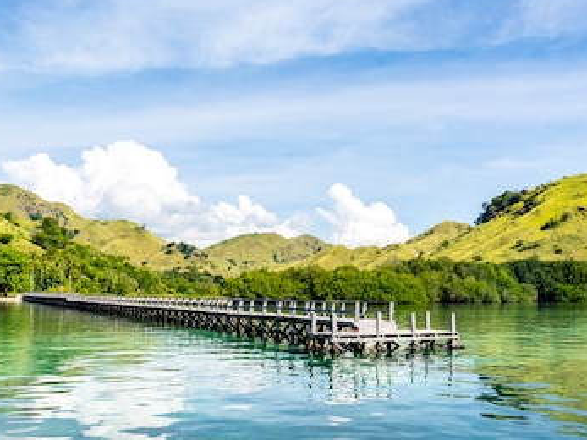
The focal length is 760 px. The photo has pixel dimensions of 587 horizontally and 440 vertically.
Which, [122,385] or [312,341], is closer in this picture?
[122,385]

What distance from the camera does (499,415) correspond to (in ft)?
96.1

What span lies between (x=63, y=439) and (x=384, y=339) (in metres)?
32.9

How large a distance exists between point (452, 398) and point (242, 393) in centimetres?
950

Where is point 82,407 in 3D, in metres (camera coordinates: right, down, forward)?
(-8.46, 7.49, 30.32)

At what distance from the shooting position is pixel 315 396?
34085 millimetres

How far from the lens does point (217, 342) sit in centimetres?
6677

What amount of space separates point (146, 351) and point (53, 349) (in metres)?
7.04

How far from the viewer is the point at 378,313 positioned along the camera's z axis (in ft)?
177

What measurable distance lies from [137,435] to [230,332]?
5333cm

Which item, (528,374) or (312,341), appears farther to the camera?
(312,341)

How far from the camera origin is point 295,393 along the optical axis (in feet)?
115

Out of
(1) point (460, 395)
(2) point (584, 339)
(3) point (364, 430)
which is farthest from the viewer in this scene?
(2) point (584, 339)

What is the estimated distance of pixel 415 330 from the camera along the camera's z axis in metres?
56.9

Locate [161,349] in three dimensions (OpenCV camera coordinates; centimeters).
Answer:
(-1031, 1013, 5918)

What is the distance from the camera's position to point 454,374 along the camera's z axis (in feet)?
141

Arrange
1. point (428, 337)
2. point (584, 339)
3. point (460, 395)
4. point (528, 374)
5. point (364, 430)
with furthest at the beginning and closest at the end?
point (584, 339), point (428, 337), point (528, 374), point (460, 395), point (364, 430)

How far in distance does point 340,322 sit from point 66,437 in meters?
37.7

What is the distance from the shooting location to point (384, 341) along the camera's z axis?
5458 centimetres

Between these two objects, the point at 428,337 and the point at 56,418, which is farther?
the point at 428,337

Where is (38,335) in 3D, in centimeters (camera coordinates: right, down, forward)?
(-2407, 1095, 7141)

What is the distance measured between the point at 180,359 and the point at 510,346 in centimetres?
2940

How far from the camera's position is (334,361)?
50.2 metres
